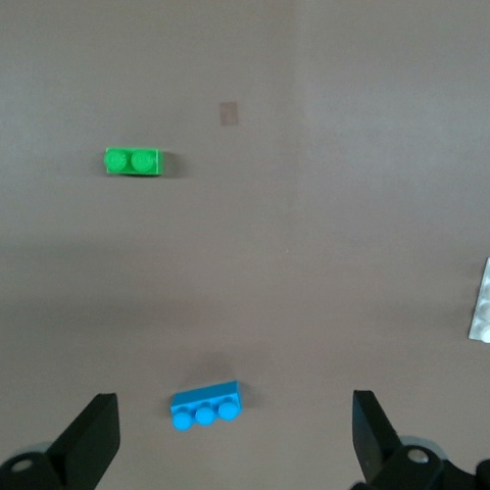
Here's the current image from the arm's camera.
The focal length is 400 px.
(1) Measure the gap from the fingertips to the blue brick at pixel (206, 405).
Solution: approximately 41.8 cm
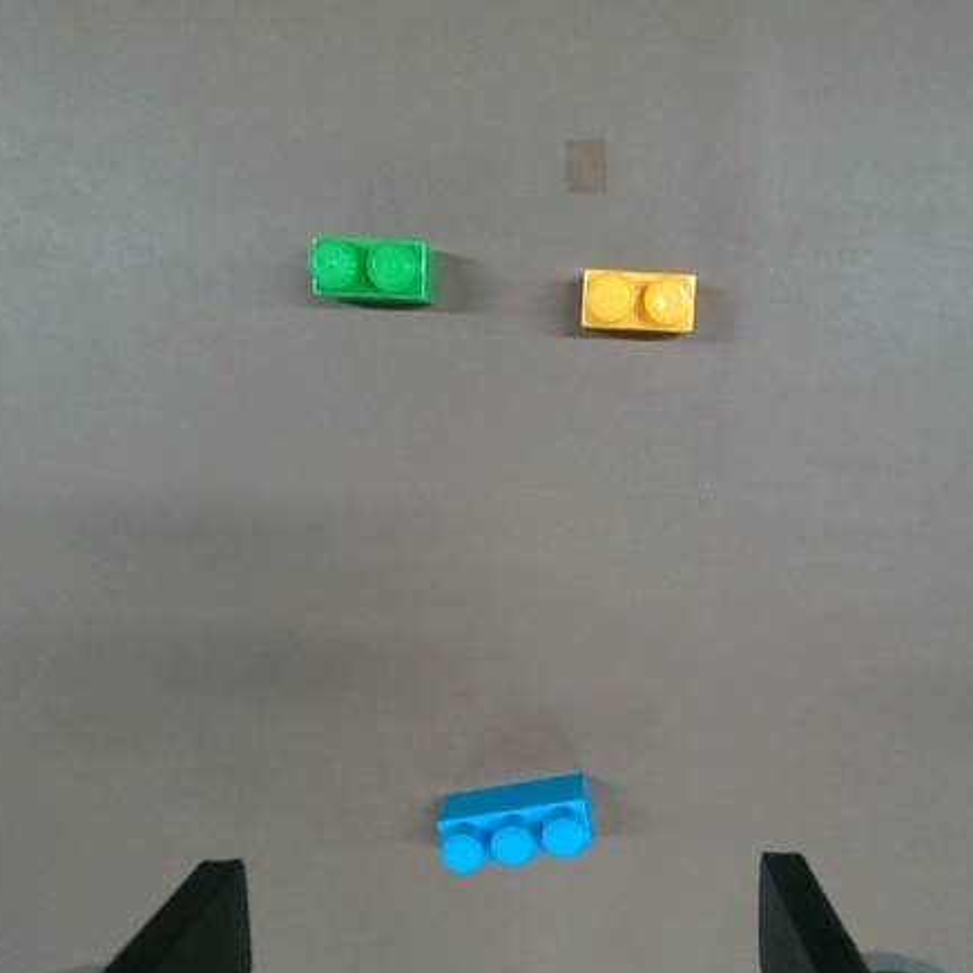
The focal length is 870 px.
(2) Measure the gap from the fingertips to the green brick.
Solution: approximately 38.5 cm
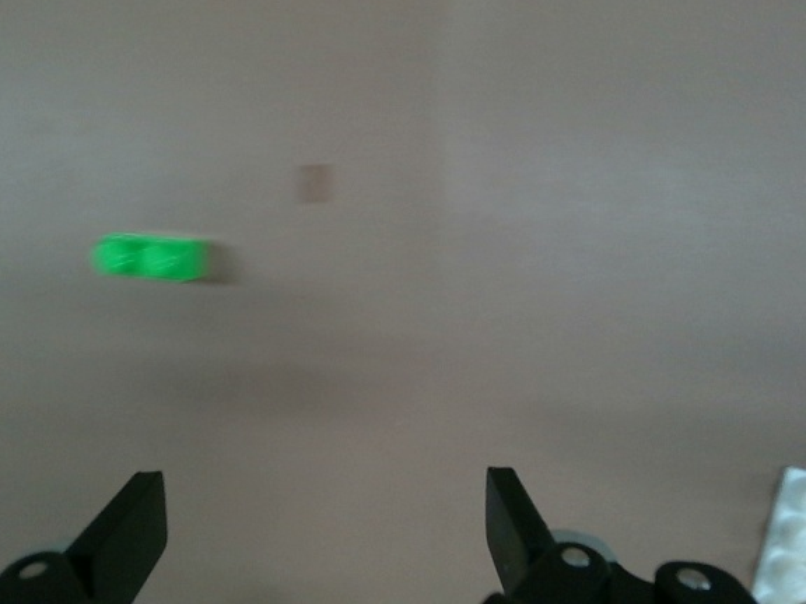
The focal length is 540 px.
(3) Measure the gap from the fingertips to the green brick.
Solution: approximately 27.9 cm
